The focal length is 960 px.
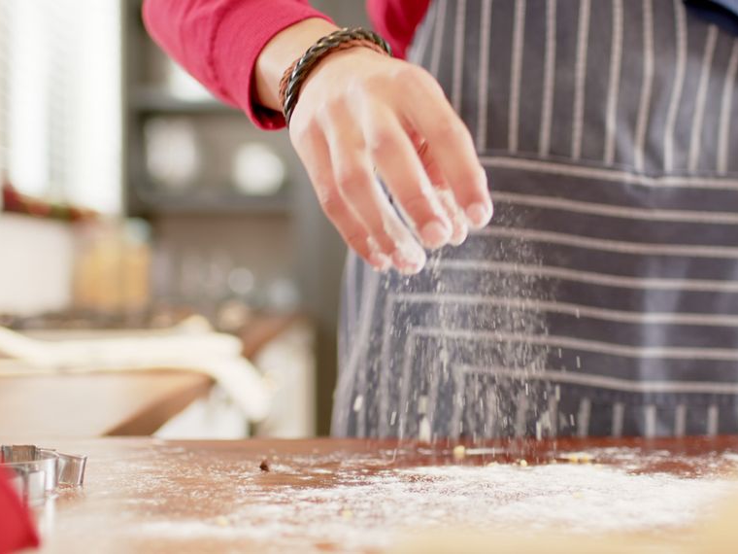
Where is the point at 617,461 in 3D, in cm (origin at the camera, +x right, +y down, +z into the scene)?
(20, 15, 75)

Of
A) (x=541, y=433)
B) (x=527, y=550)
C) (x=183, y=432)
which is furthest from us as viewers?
(x=183, y=432)

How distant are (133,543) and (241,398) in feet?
2.83

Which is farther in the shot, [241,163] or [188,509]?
[241,163]

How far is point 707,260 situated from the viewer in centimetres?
100

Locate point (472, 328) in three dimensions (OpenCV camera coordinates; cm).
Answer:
(10, 5, 94)

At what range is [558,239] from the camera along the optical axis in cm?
97

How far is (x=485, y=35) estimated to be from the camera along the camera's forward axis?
101 centimetres

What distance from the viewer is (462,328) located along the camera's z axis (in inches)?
37.3

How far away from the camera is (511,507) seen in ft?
1.96

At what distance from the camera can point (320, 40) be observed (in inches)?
27.5

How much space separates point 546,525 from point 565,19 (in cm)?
62

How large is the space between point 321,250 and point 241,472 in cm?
223

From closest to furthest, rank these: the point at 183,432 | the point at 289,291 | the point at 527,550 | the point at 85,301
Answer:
the point at 527,550 → the point at 183,432 → the point at 85,301 → the point at 289,291

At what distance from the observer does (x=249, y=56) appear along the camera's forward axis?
803 mm

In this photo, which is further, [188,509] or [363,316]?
[363,316]

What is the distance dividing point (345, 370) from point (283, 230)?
2716mm

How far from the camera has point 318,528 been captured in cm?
54

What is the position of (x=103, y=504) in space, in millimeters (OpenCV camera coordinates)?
(-164, 141, 600)

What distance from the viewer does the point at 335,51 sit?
0.69 m

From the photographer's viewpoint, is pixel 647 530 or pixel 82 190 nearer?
pixel 647 530

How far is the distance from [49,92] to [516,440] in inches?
86.3

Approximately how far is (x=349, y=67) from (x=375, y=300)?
0.39 m
